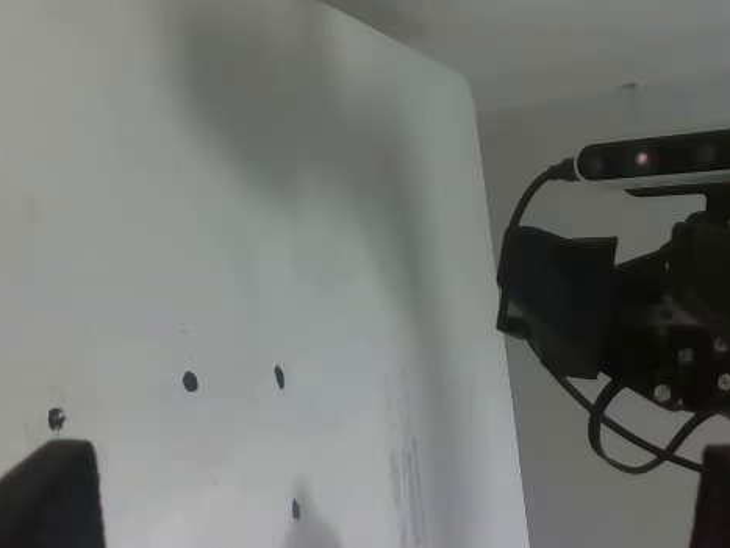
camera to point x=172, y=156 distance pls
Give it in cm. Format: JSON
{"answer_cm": 32.8}

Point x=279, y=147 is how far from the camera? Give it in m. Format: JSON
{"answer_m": 0.399}

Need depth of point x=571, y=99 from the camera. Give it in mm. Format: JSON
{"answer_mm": 851}

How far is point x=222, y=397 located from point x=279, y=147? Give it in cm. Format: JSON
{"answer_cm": 11.7}

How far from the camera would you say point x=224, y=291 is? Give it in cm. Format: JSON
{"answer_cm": 34.5}

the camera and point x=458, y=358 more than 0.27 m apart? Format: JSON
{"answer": true}

